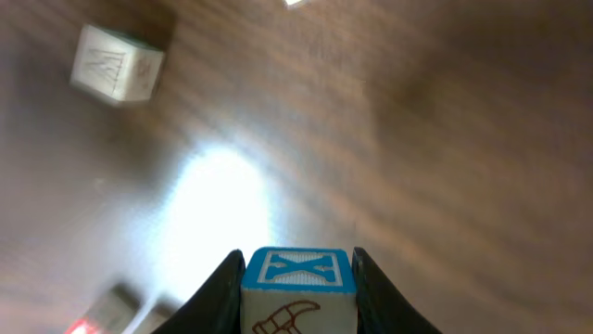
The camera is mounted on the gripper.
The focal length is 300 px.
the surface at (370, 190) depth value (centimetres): 18.4
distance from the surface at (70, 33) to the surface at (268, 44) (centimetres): 12.5
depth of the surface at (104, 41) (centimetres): 15.3
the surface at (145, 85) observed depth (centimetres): 17.1
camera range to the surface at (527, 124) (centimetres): 16.3
